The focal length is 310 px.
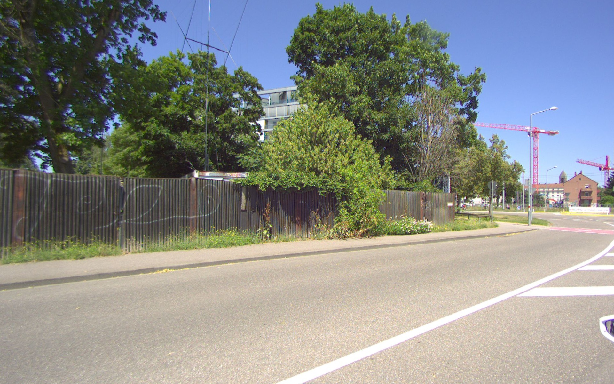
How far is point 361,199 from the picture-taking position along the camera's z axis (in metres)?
13.2

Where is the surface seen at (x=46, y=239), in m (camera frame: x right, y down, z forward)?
(-6.35, 1.05, 7.60)

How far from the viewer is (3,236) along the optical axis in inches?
286

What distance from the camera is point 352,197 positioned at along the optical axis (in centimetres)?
1330

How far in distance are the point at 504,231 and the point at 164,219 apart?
16.7 metres

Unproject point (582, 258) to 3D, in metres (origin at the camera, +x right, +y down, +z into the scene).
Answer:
(7.55, 1.69, 8.71)

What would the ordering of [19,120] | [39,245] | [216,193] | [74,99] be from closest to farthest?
[39,245]
[216,193]
[74,99]
[19,120]

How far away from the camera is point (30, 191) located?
24.5 ft

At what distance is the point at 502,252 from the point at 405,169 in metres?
10.8

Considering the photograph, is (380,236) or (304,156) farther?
(304,156)

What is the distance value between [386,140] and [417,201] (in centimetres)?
669

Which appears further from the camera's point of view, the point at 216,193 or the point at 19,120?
the point at 19,120

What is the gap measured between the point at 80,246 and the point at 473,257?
10319 millimetres

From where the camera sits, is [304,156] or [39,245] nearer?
[39,245]

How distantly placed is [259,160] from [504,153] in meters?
26.8

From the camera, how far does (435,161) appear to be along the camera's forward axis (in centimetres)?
1914

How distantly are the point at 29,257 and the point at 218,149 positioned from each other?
2194 centimetres

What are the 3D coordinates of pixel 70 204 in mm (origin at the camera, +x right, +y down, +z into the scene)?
(-6015, 238, 7917)

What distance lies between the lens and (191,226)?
383 inches

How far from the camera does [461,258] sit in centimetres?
835

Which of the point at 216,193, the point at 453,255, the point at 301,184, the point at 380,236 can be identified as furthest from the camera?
the point at 380,236

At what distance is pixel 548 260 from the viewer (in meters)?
8.20

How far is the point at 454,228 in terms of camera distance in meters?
17.3
